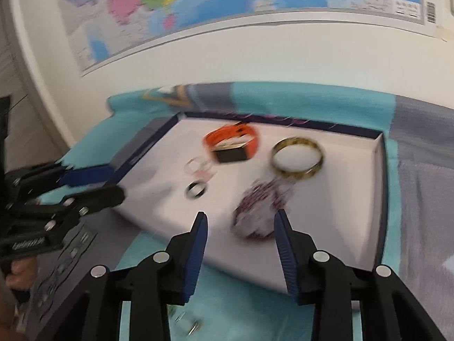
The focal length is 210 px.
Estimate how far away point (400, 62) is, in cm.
20.0
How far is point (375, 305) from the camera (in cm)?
5.1
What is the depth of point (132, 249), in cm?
19.4
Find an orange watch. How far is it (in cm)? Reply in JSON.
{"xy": [225, 152], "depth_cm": 24.5}
